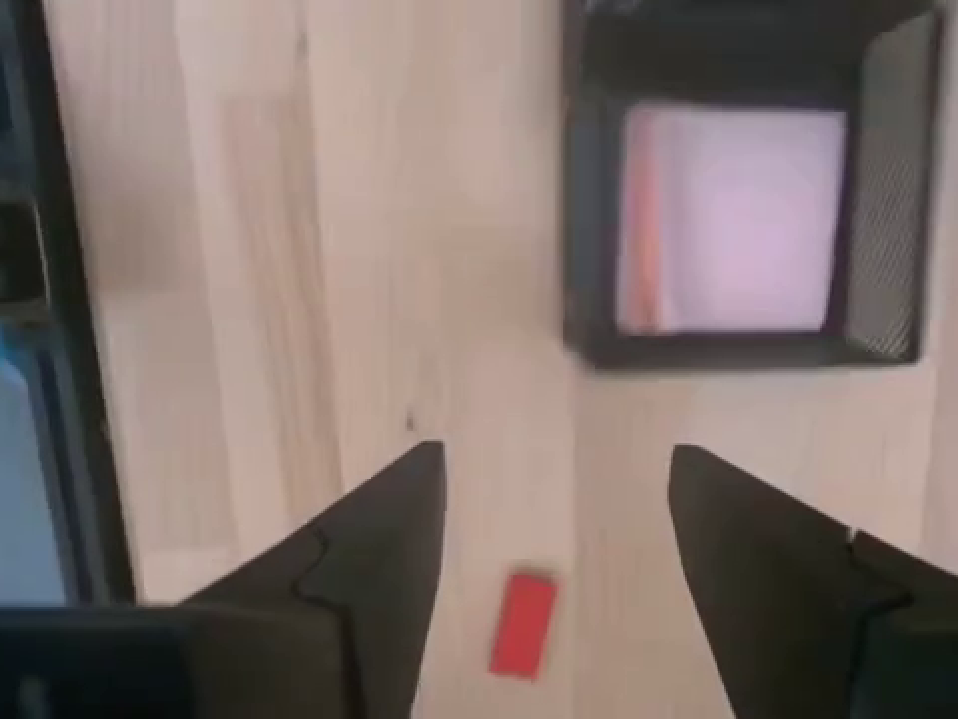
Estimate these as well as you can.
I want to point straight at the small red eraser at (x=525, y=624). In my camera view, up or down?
down
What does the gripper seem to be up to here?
Probably reaching to pick something up
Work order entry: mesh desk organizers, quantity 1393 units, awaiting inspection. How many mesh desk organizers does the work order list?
1393 units
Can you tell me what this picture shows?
A robot or hand-held gripper's two dark jaws hover over a light wooden surface with a small red rectangular block, a black mesh container holding something pale and pinkish, and part of a dark-framed object at the left edge.
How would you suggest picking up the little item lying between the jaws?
Line the jaws up with its long sides and close them gently around its middle.
